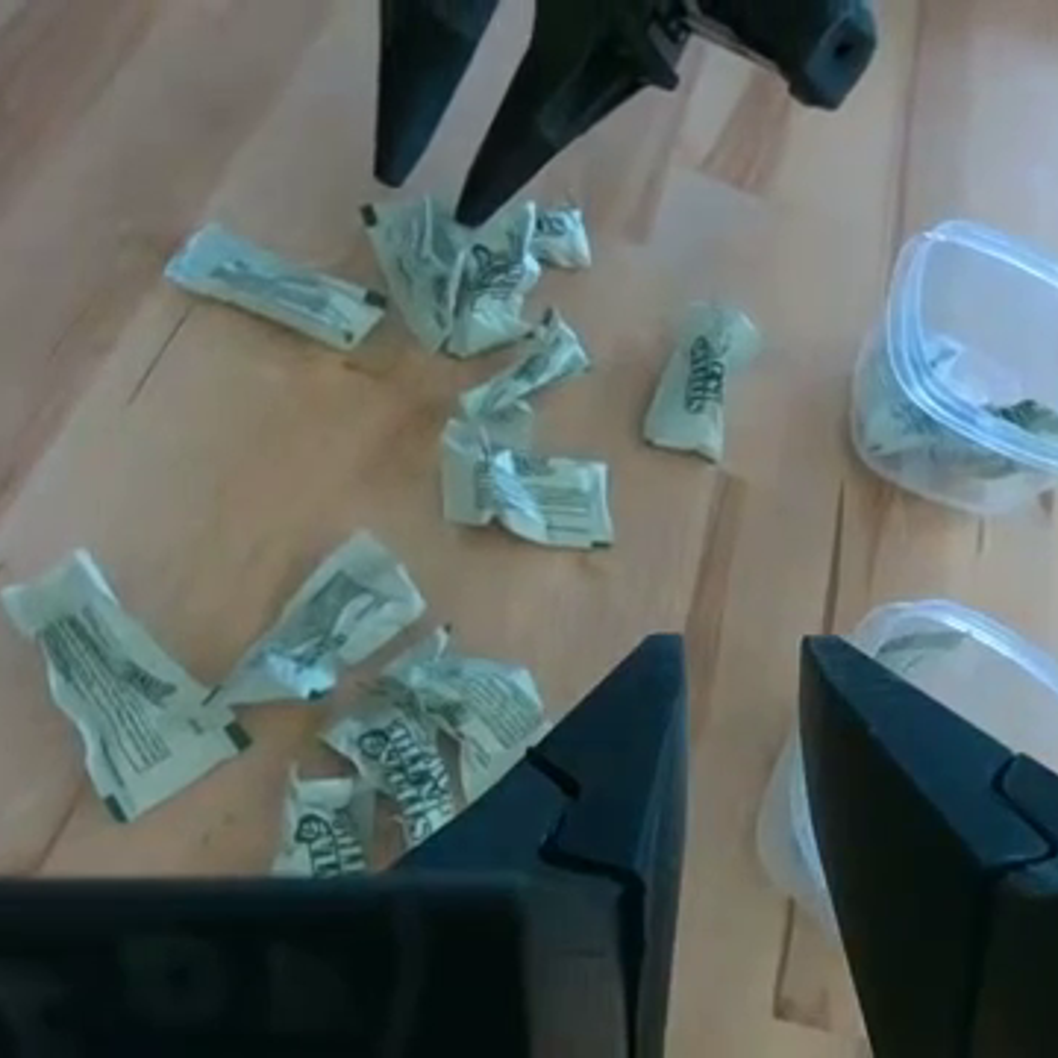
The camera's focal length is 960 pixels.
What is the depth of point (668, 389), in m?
0.314
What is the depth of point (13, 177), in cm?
27.2
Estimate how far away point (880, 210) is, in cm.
39.8
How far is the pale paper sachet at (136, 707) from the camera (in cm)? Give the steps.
True size ≈ 6.0 cm
Edges: (51, 570), (186, 787)
Size in the image = √((186 − 51)² + (787 − 570)²) = 256 px
Distance = focal length × true size / size in the image = 960 × 6.0 / 256 = 22.5 cm
